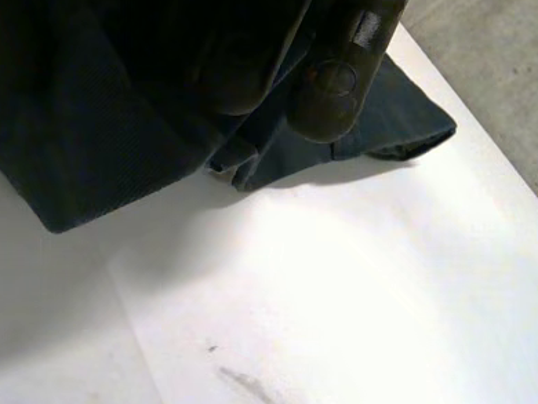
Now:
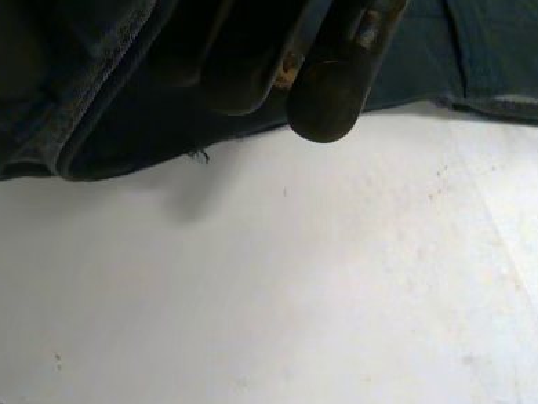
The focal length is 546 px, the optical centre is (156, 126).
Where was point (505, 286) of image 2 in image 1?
out of view
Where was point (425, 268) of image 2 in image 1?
out of view
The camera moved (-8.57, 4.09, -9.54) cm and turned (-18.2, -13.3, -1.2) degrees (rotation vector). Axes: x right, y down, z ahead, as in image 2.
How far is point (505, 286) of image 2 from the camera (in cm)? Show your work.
Same point in image 1: out of view, so can't triangulate
Estimated depth ≈ 21.0 cm
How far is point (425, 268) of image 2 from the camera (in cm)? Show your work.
Same point in image 1: out of view, so can't triangulate
Estimated depth ≈ 19.4 cm
